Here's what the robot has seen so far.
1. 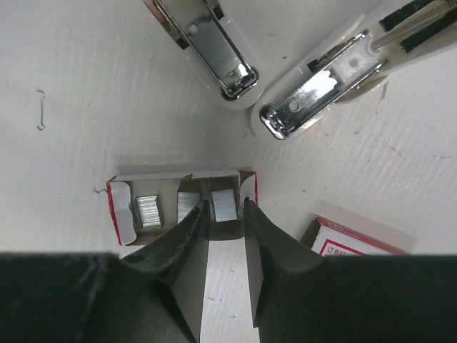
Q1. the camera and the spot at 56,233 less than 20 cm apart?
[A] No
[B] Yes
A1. B

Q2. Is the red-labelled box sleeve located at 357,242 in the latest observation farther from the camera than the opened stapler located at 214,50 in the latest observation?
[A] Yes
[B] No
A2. A

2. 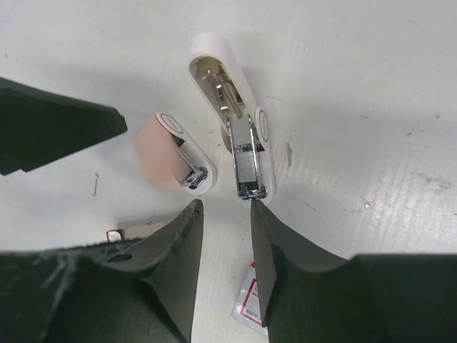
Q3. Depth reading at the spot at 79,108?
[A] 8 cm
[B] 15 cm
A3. B

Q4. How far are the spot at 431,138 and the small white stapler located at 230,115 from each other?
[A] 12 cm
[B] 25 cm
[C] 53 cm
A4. A

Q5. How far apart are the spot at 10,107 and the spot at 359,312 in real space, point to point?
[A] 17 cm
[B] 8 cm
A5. A

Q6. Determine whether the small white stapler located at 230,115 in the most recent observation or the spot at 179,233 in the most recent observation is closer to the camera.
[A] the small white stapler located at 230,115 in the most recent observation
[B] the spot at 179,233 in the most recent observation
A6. B

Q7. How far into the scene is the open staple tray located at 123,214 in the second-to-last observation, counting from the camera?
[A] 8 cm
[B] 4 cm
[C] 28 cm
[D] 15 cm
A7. D

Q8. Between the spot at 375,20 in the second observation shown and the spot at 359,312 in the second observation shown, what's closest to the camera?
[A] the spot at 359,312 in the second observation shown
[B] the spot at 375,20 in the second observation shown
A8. A

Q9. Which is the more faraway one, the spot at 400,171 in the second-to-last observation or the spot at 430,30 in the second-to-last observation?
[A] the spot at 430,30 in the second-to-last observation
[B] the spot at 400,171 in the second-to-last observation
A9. B

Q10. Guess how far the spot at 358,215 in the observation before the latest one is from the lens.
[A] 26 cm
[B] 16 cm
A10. B

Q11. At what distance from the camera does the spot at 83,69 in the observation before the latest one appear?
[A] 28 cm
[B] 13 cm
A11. B

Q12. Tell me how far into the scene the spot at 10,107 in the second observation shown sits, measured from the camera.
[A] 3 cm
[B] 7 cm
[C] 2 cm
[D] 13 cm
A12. D

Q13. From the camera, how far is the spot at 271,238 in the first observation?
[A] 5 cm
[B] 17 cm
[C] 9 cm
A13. C

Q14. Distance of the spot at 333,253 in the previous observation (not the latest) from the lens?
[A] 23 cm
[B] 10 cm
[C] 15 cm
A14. C

